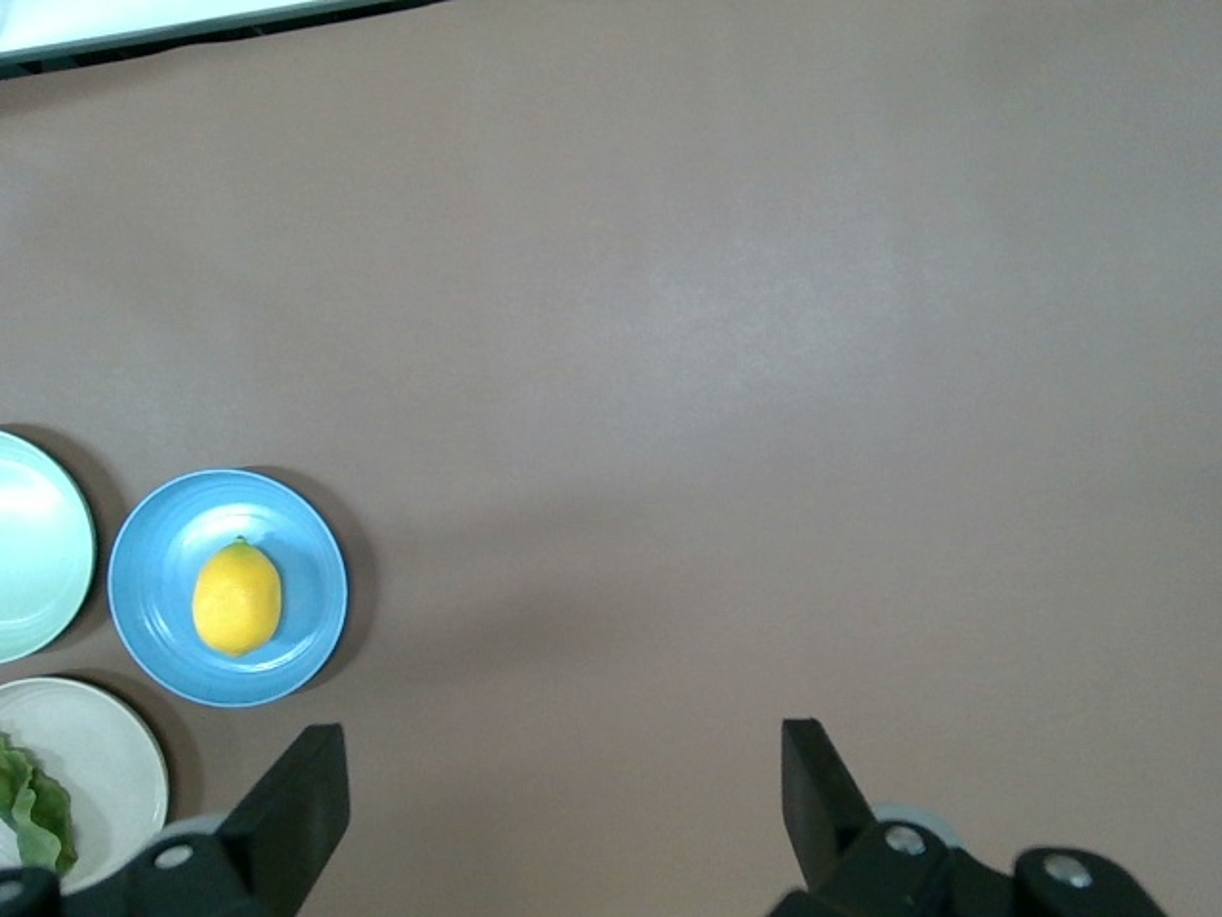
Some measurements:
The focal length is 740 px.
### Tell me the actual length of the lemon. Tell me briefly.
Somewhere around 91 mm.

